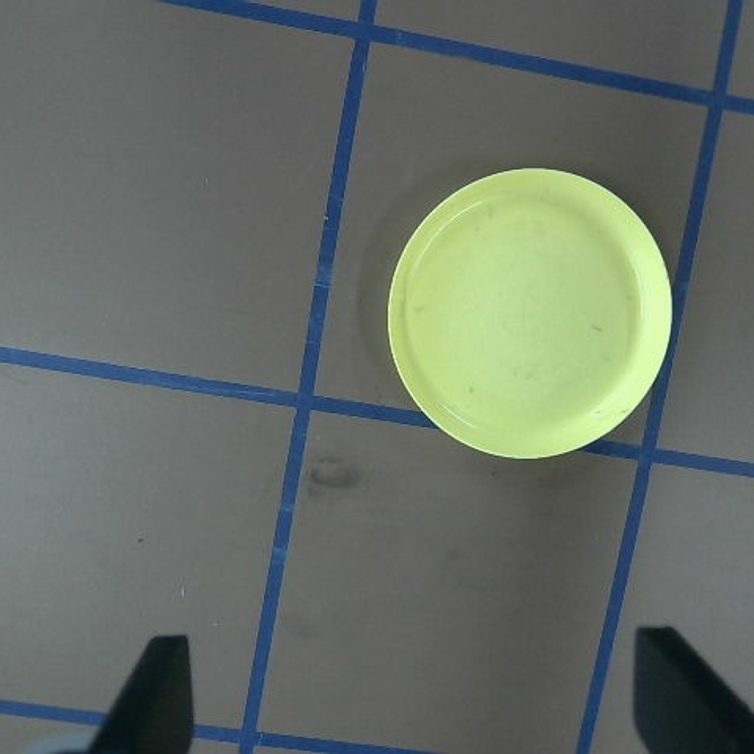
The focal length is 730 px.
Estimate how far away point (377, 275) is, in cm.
47.2
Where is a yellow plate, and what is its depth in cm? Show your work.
Pixel: (528, 310)
Endpoints: (427, 415), (632, 210)
Size in the image = sqrt((632 - 427)^2 + (415 - 210)^2) = 290 px
Real size: about 18.3 cm
Distance from the camera = focal length * real size / size in the image = 730 * 18.3 / 290 = 46.1 cm
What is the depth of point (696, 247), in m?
0.483
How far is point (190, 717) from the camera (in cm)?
14.6
